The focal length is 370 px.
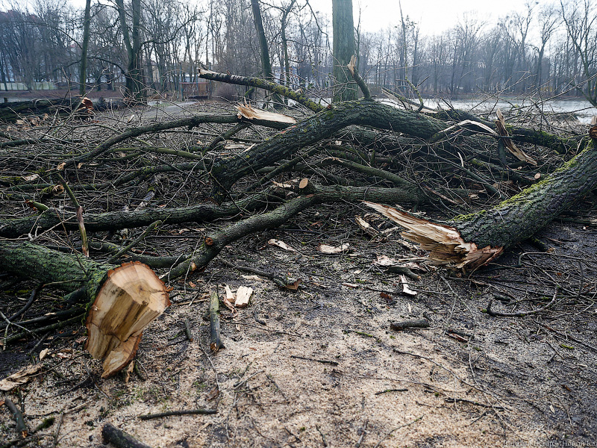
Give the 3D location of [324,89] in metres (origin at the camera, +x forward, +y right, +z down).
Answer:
(4.88, 0.34, -1.77)

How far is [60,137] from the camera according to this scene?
4.99 meters

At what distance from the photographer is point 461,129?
4.66 m

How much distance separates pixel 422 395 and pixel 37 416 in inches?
67.7

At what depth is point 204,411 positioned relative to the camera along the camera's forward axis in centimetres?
166

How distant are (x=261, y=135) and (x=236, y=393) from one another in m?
4.34

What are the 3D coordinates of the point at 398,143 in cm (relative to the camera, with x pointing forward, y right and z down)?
(498, 136, -108)

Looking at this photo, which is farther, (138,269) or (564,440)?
(138,269)

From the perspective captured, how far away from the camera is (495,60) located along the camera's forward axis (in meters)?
35.4

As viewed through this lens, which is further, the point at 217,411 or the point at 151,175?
the point at 151,175

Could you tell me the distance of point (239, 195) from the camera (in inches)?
170

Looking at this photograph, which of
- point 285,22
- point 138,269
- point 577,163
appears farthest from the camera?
point 285,22

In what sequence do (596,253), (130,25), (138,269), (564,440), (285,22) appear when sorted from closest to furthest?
(564,440) → (138,269) → (596,253) → (285,22) → (130,25)

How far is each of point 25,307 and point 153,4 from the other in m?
25.4

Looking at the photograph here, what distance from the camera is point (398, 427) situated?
1.58 metres

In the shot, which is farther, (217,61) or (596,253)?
(217,61)

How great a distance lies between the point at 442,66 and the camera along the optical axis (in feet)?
106

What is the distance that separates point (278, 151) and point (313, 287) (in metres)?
1.62

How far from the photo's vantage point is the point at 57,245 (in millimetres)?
2961

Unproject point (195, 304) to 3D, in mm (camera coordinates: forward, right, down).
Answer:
(2595, -711, 553)

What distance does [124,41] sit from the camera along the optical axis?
49.4 ft

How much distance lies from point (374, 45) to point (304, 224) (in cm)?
3617

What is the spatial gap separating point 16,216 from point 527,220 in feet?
15.6
